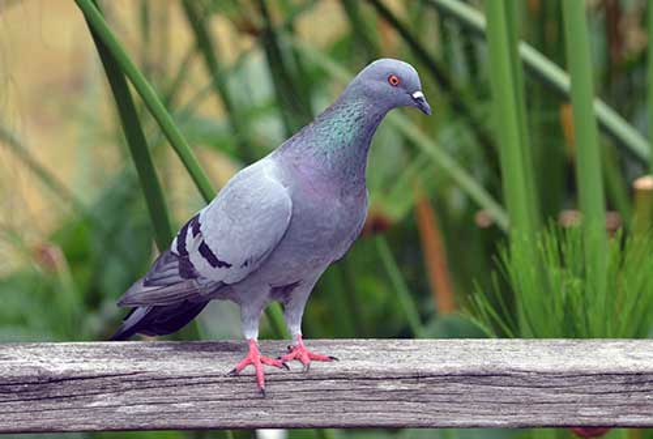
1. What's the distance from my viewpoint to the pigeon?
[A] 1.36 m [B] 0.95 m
A
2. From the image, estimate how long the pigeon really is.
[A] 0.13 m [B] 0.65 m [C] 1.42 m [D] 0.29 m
D
